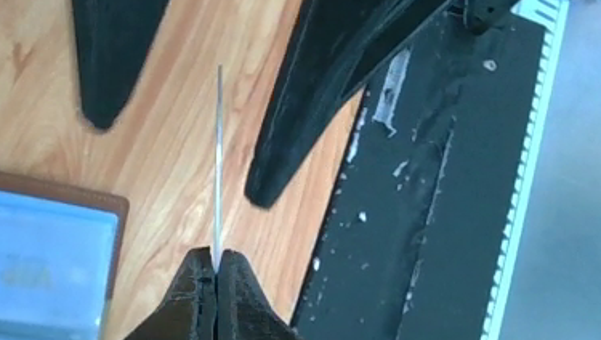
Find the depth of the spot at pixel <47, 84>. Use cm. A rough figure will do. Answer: 39
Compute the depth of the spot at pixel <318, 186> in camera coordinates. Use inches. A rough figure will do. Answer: 17
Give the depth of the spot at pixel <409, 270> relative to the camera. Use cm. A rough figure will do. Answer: 44
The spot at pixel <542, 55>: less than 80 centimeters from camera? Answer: yes
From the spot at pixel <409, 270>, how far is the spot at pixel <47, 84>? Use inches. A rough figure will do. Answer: 10
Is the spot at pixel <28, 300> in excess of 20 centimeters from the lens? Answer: yes
